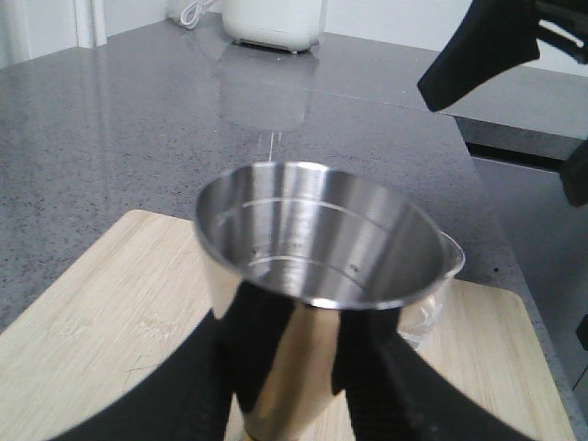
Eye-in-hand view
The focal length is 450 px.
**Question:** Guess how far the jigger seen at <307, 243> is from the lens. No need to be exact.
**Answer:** 11 cm or so.

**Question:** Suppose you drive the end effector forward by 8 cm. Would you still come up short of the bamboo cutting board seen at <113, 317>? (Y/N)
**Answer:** Y

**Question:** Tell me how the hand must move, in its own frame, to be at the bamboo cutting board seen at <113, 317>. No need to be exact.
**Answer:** It's 9 cm left, 7 cm down and 11 cm forward in the gripper's frame.

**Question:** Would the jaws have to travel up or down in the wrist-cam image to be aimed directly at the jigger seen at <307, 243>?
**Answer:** Up, in the camera frame.

